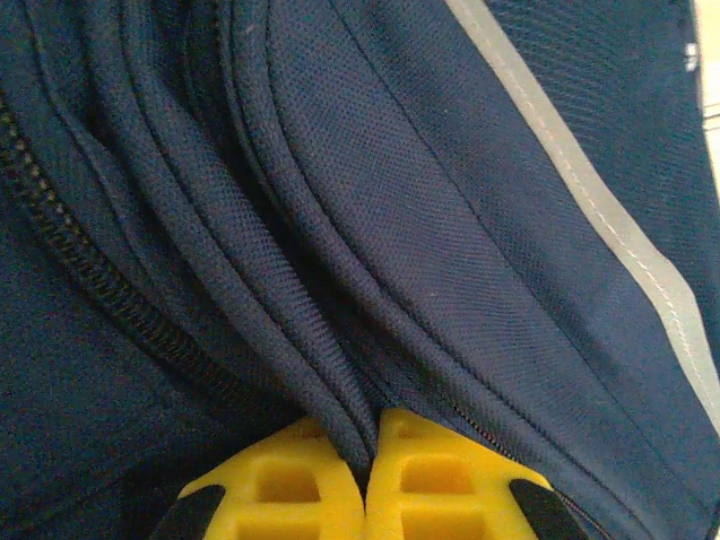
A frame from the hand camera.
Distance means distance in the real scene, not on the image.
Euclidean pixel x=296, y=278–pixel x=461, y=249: 0.04 meters
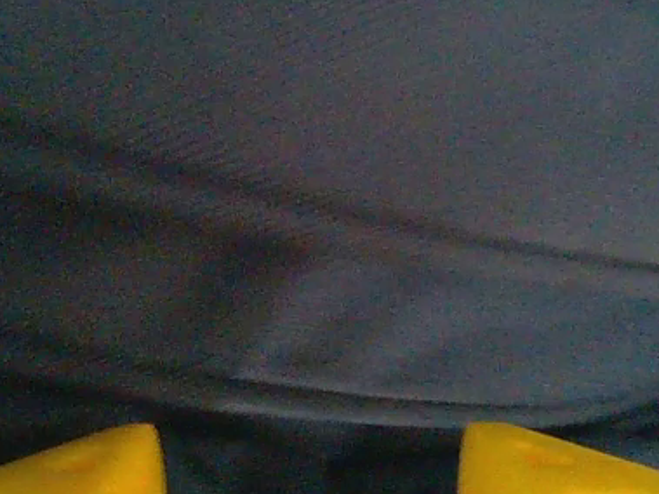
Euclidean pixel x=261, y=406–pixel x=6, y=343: 0.03 meters
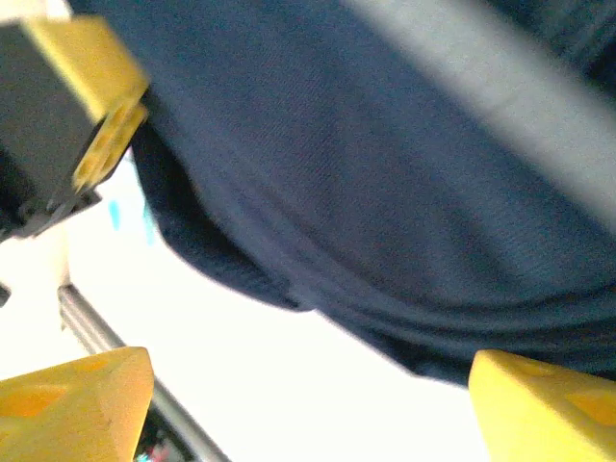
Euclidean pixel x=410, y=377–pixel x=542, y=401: 0.13 meters
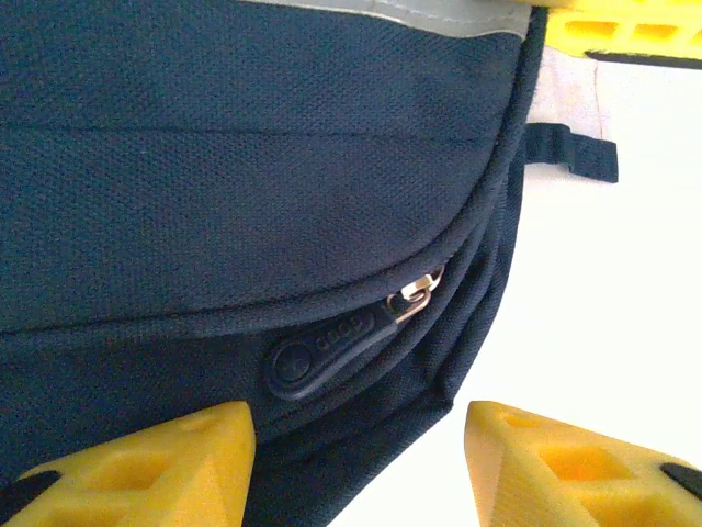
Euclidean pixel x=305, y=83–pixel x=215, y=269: 0.04 meters
